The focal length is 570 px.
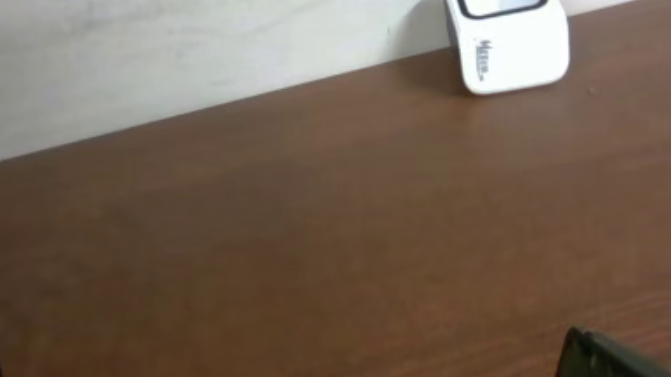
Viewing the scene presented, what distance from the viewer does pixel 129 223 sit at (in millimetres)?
455

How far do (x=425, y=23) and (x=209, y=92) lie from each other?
24.4 centimetres

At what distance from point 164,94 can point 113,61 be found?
6.3 centimetres

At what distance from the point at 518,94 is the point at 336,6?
205mm

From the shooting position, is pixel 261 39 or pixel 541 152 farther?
pixel 261 39

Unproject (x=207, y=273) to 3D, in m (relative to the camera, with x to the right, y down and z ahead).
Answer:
(-0.088, 0.058, 0.384)

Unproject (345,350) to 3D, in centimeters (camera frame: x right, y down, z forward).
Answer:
(0.4, 8.7, 31.1)

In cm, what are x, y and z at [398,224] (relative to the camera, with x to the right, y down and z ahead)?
(4.2, 2.4, 39.0)

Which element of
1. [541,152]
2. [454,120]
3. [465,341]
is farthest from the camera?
[454,120]

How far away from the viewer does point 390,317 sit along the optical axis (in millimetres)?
325

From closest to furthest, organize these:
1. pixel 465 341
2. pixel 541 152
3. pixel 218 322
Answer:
pixel 465 341
pixel 218 322
pixel 541 152

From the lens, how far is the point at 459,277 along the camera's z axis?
1.118ft

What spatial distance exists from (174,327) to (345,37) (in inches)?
14.59

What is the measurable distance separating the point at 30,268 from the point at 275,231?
0.199 meters

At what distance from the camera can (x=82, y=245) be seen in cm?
44.0

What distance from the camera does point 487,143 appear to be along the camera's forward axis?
0.454 meters

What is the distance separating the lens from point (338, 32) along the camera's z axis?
595 mm

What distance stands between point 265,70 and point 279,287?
1.028 feet

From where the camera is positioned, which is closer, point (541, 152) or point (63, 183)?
point (541, 152)

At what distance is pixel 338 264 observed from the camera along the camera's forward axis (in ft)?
1.208

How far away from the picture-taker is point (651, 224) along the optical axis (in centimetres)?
34.9

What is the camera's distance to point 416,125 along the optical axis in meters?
0.496

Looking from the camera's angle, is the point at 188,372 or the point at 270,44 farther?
the point at 270,44
